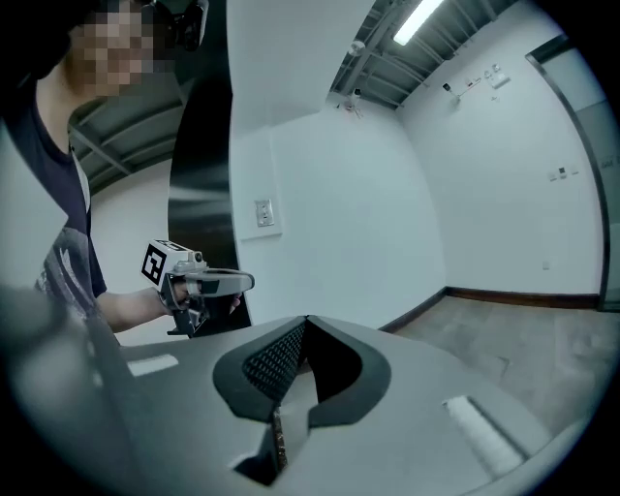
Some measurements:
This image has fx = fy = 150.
From this vantage point, how far off is point [431, 241]?
approx. 67.8 inches
Identify whichever of point [360, 268] and the point at [199, 174] lies farther from the camera.
point [360, 268]
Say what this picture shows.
A fisheye view over a gripper's dark jaws shows a person with a blurred face holding a handheld device in a white-walled room.
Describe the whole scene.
A wide-angle camera looks past a pair of dark gripper jaws into a mostly empty room with pale walls, a greyish floor and dark baseboards. On the left, a person in a dark top holds a device with a black-and-white square marker on it. A bright strip light hangs overhead, and part of a dark-framed door or window shows at the right.
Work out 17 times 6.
It's 102
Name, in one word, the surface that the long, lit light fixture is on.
Ceiling
